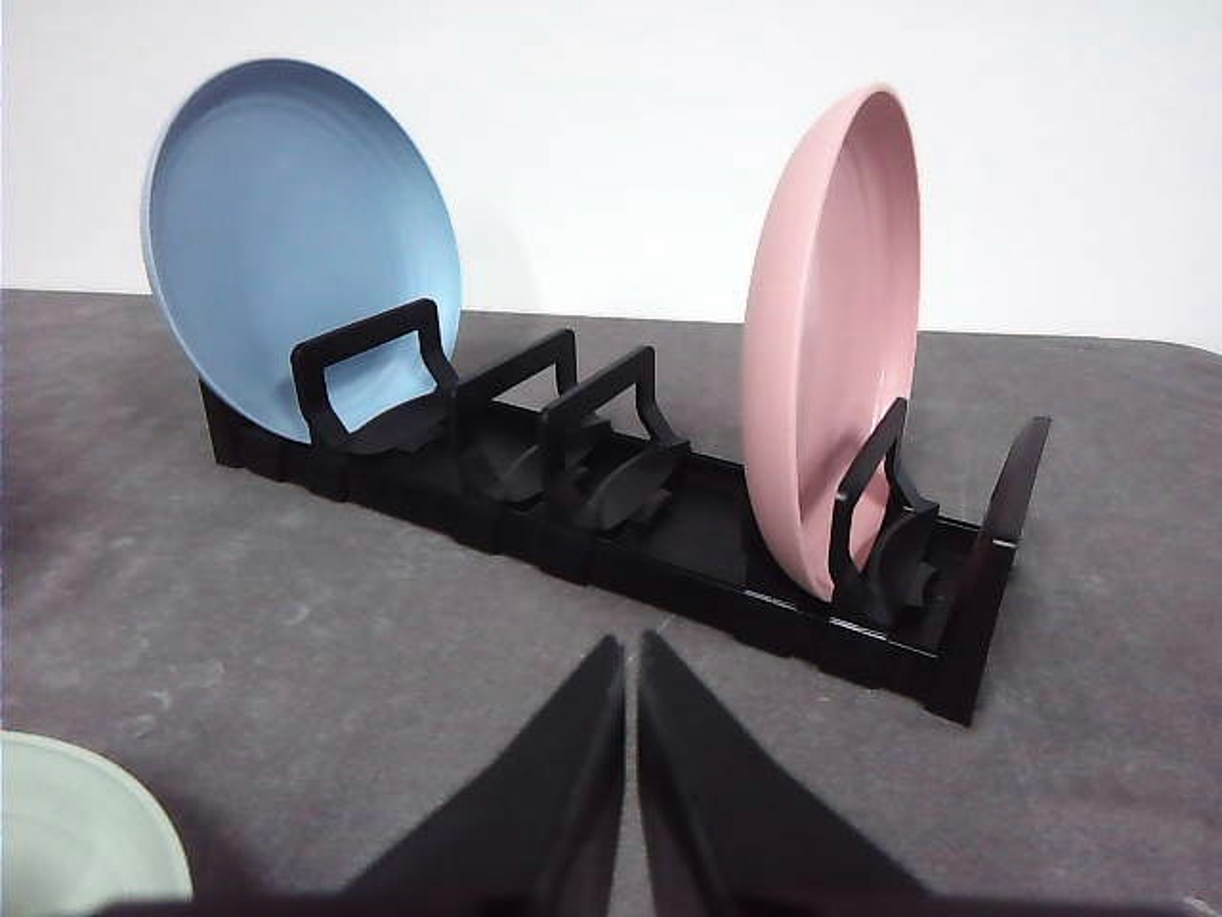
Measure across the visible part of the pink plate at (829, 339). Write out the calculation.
Real size ≈ 17.3 cm
Edges: (808, 589), (850, 96)
Apparent size = √((850 − 808)² + (589 − 96)²) = 495 px
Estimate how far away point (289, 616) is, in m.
0.363
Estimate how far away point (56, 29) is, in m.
0.661
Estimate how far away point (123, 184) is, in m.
0.713
